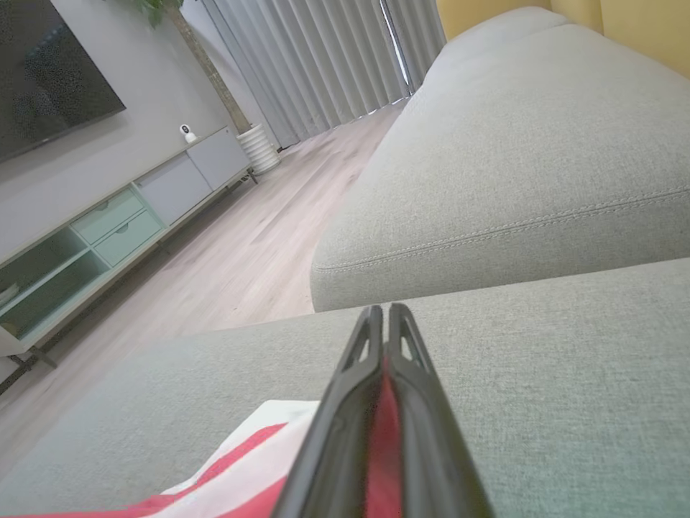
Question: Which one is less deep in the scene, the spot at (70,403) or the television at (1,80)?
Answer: spot at (70,403)

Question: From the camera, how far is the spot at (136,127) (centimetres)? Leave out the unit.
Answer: 266.9

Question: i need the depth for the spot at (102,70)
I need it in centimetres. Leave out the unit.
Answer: 255.0

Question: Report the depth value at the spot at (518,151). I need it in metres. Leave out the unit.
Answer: 0.418

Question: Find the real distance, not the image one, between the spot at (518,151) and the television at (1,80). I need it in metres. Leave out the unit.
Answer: 2.693

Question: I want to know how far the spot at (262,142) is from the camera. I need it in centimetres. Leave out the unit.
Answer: 334.8

